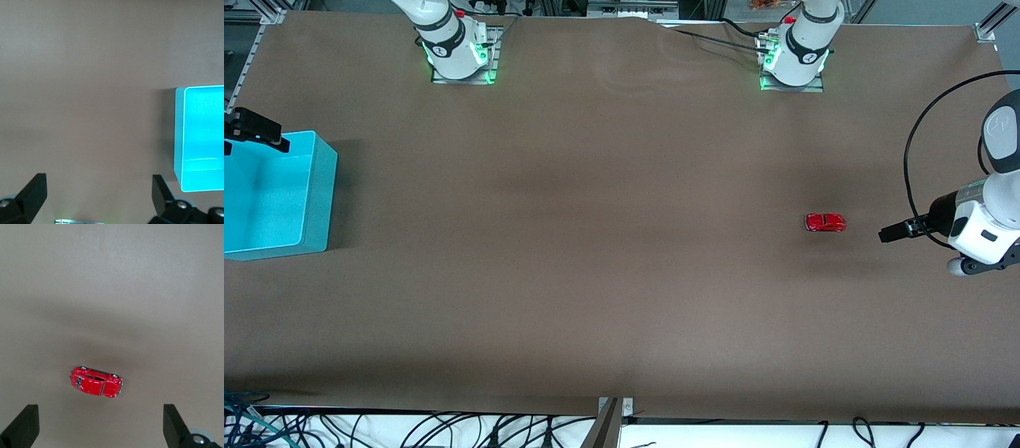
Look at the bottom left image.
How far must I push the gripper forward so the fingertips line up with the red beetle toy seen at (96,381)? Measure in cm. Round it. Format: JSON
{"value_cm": 20}
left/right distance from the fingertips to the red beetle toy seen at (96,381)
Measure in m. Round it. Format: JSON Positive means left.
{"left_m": 0.02}
